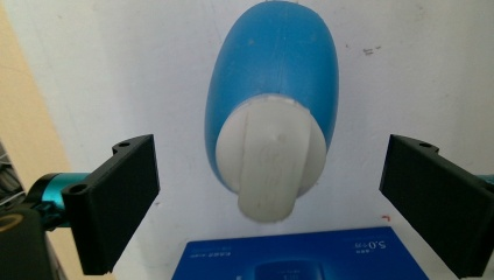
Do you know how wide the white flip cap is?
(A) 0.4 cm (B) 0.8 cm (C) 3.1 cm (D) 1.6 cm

C

